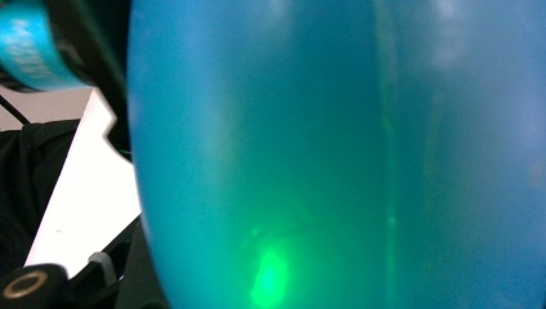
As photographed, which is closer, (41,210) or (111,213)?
(111,213)

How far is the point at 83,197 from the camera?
0.22 meters

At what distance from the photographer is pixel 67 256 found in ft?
0.64

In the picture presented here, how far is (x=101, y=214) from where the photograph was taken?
211 millimetres

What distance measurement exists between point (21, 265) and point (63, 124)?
0.580 ft

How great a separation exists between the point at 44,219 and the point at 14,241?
0.473ft

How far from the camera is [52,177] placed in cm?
32.6

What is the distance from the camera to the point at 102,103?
0.26 meters

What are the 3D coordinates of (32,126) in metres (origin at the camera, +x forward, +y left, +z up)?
(0.371, 0.320, 0.037)

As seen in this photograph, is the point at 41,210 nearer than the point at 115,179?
No

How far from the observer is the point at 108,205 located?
0.21m

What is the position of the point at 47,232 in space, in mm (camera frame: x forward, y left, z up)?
(205, 167, -58)

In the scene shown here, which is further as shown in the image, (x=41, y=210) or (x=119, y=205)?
(x=41, y=210)

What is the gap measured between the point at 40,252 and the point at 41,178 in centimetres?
17.0

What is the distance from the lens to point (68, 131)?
36.0 centimetres

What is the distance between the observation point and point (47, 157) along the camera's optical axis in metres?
0.34

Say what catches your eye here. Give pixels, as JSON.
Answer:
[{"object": "translucent blue wall", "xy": [334, 155]}]

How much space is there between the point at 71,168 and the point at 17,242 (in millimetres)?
153
